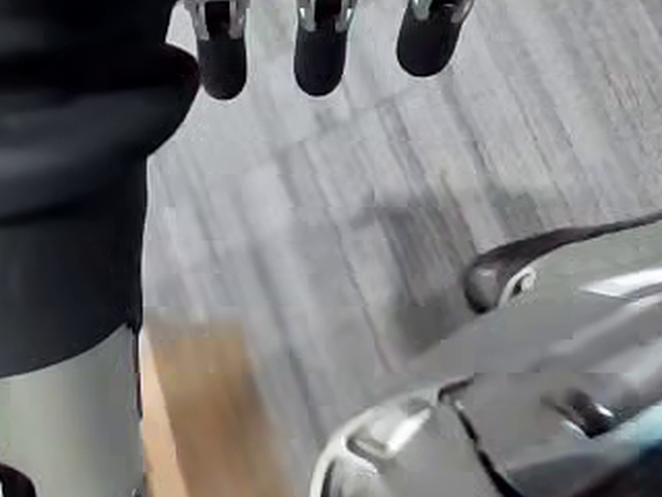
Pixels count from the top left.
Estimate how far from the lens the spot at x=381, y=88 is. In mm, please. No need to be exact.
632
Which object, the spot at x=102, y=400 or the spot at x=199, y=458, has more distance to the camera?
spot at x=199, y=458
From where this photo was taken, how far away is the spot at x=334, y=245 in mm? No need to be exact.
630
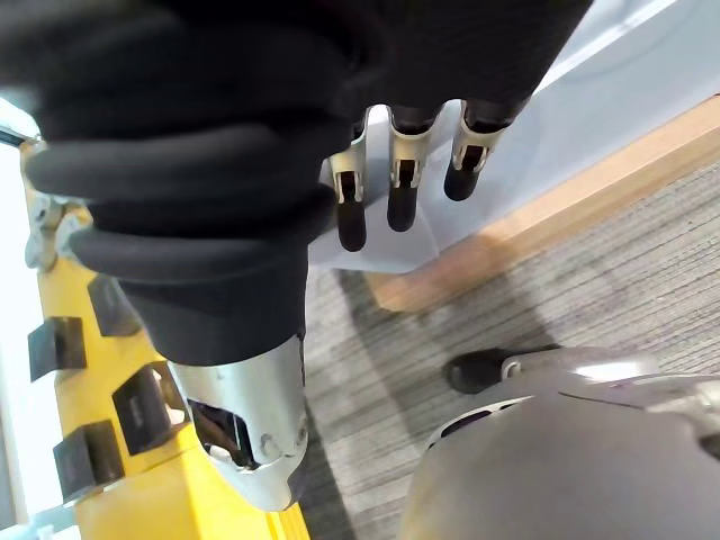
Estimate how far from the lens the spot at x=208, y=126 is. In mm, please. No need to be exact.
48
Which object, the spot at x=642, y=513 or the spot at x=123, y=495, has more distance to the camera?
spot at x=123, y=495
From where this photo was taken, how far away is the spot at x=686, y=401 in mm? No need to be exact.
136
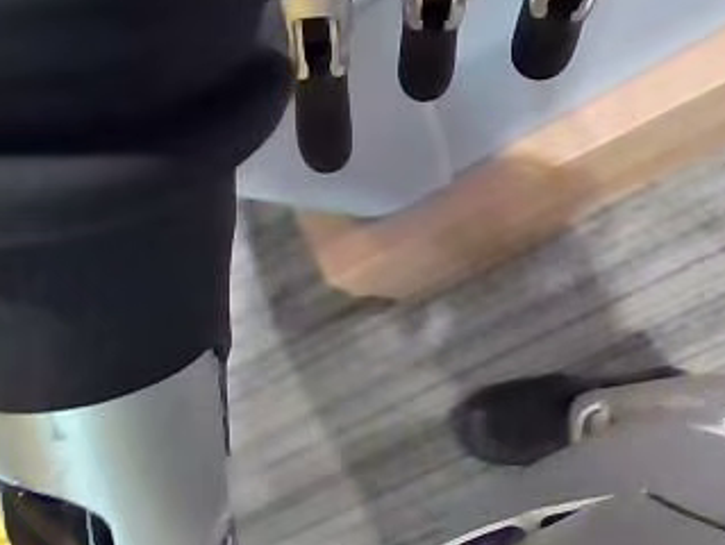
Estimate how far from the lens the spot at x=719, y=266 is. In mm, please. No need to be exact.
561
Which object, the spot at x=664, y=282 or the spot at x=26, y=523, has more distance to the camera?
spot at x=664, y=282
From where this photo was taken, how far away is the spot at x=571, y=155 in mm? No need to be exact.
426
